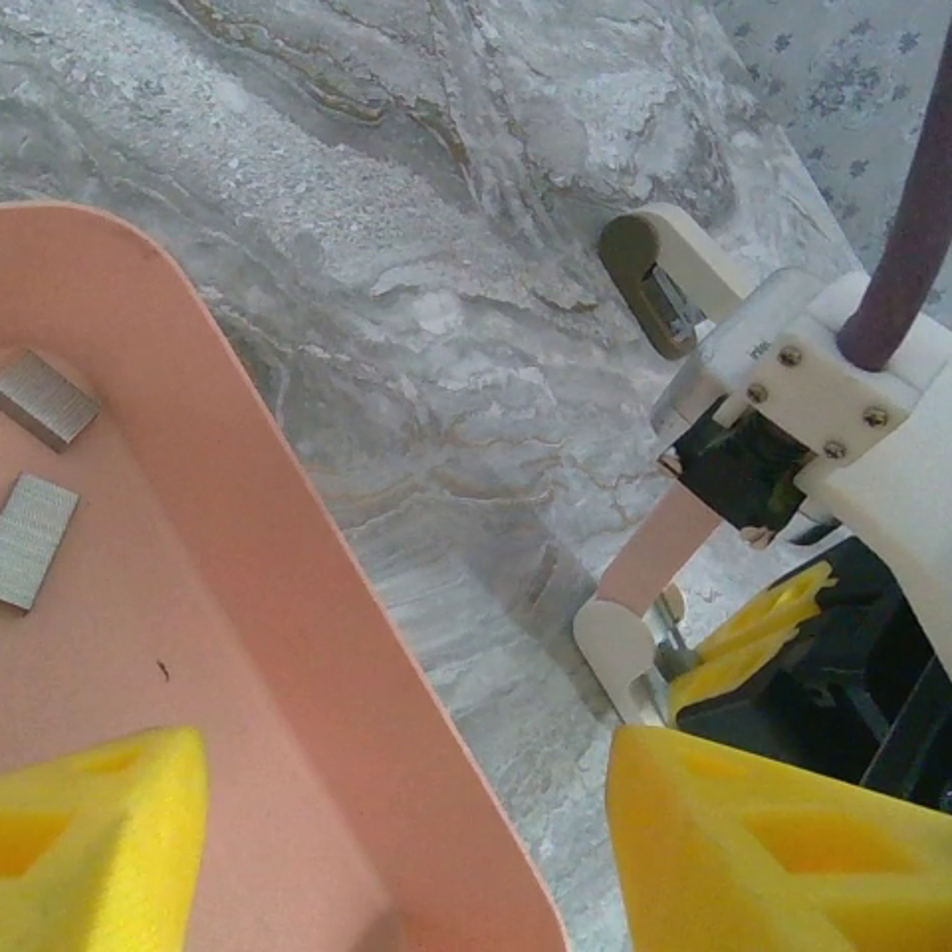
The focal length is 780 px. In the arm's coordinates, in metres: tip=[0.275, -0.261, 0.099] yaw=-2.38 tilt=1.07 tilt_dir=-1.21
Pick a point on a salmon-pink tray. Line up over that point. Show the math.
Salmon-pink tray: at (250, 457)
Spot straight below the gripper: (165, 818)
Offset right in the image ≈ -0.006 m (measured in the arm's xy plane; from this camera angle, the point appears right of the landing spot)
Offset up in the image ≈ 0.064 m
Image right, in the arm's axes = (cos(yaw), sin(yaw)) = (cos(-2.38), sin(-2.38)) = (-0.724, -0.690)
Image up, in the arm's axes = (-sin(yaw), cos(yaw)) = (0.690, -0.724)
Move = offset right × image right + offset up × image up = -0.006 × (-0.724, -0.690) + 0.064 × (0.690, -0.724) = (0.049, -0.042) m
New position = tip + move = (0.275, -0.261) + (0.049, -0.042) = (0.324, -0.303) m
Distance to move = √(0.049² + (-0.042)²) = 0.065 m
Lined up already (within 0.02 m)? 0.065 ≥ 0.02, so no
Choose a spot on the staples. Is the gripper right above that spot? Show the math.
Staples: at (22, 542)
Spot straight below the gripper: (165, 818)
Offset right in the image ≈ -0.039 m
Offset up in the image ≈ 0.047 m
Image right, in the arm's axes = (cos(yaw), sin(yaw)) = (cos(-2.38), sin(-2.38)) = (-0.724, -0.690)
Image up, in the arm's axes = (-sin(yaw), cos(yaw)) = (0.690, -0.724)
Move = offset right × image right + offset up × image up = -0.039 × (-0.724, -0.690) + 0.047 × (0.690, -0.724) = (0.061, -0.007) m
New position = tip + move = (0.275, -0.261) + (0.061, -0.007) = (0.336, -0.268) m
Distance to move = √(0.061² + (-0.007)²) = 0.061 m
Lined up (within 0.02 m)? 0.061 ≥ 0.02, so no
